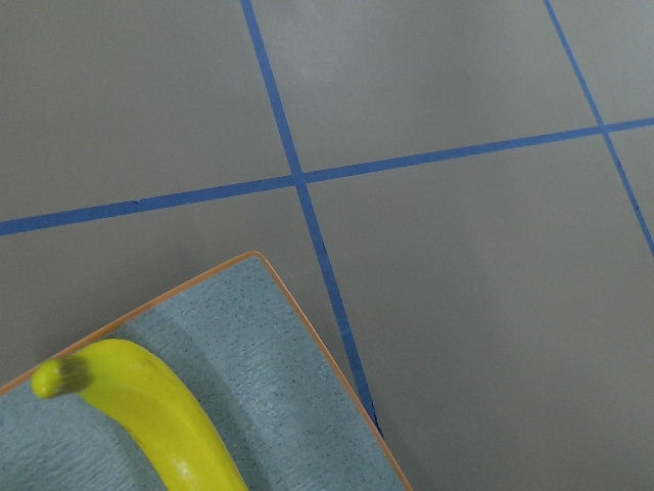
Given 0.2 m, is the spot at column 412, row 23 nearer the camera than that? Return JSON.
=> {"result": false}
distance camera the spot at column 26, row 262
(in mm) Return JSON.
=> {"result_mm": 329}
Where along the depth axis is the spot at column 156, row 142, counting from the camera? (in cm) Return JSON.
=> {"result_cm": 38.3}
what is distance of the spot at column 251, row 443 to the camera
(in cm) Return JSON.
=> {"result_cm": 30.8}
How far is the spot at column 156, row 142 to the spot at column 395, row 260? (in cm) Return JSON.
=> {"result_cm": 22.7}
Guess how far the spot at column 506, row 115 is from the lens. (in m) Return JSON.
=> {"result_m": 0.525}
